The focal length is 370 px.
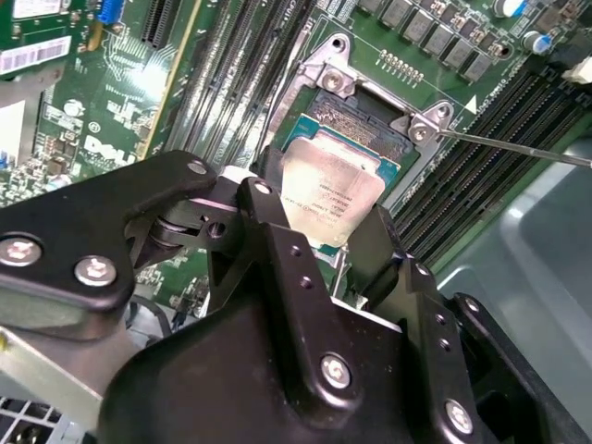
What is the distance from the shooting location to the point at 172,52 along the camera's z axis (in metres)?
0.16

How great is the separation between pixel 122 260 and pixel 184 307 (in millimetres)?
187

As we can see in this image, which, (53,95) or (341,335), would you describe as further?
(53,95)

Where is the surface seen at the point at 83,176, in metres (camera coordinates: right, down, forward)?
(-0.111, -0.023, 0.191)

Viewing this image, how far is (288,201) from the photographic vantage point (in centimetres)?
14.9

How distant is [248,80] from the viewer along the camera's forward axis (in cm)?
16.0

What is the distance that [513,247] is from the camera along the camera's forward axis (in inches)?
7.16

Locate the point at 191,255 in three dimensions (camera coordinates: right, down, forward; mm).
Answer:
(-62, 22, 220)

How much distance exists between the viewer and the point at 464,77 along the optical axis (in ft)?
0.51

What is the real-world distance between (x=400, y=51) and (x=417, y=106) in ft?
0.09

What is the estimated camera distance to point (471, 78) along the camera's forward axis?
0.505 feet

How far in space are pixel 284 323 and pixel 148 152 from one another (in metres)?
0.11

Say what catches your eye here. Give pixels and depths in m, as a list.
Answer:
- socket (357,116): 0.166 m
- cpu (332,192): 0.147 m

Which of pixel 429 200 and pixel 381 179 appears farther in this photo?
pixel 429 200

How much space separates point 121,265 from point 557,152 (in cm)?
19.5

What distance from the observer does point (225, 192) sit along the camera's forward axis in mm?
111

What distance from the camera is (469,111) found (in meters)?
0.17

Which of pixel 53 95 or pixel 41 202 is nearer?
pixel 41 202
